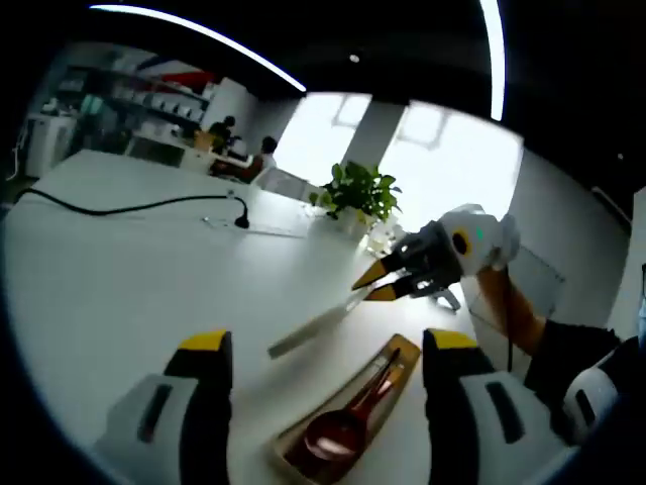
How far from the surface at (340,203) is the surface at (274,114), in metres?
about 4.359 metres
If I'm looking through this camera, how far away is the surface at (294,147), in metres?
about 3.691 metres
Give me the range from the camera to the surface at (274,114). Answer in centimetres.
about 413.6 centimetres
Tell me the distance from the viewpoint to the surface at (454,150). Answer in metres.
about 2.128 metres
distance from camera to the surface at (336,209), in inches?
about 40.5 inches
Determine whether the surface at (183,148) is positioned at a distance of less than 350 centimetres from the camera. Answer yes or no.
yes
